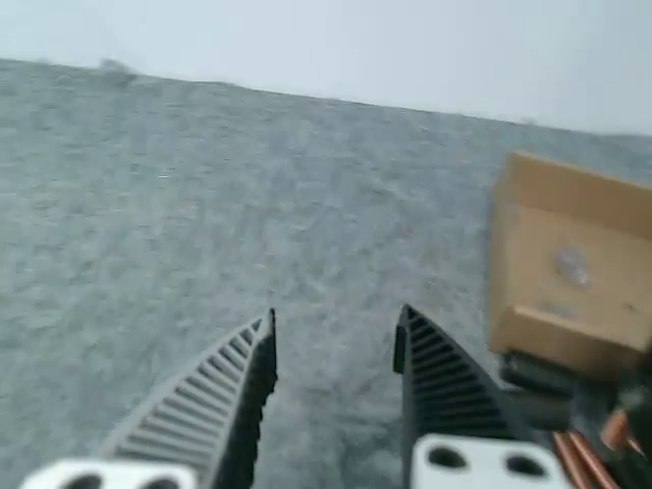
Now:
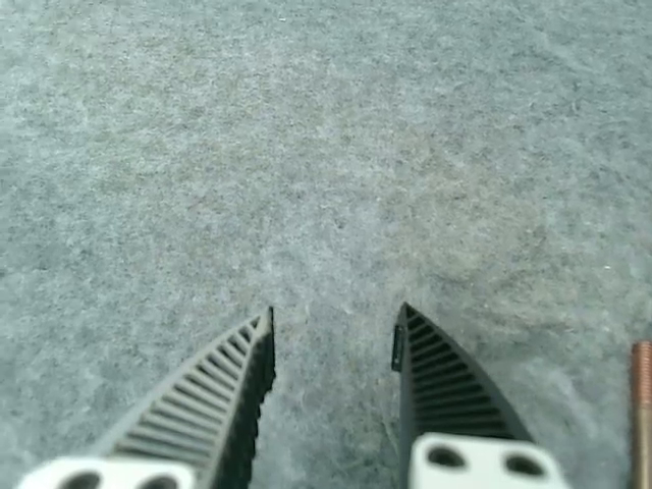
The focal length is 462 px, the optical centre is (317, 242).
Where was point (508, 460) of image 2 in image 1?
on the gripper
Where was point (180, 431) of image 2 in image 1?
on the gripper
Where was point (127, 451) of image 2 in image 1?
on the gripper
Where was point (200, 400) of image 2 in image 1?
on the gripper
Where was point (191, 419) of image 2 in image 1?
on the gripper
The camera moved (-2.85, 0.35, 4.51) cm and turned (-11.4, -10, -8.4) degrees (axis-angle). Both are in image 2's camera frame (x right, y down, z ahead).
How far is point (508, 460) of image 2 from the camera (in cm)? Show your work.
Same point in image 1: it moves with the camera, so can't triangulate
Depth by eye ≈ 7.5 cm
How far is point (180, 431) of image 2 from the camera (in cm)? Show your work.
Same point in image 1: it moves with the camera, so can't triangulate
Depth by eye ≈ 8.5 cm
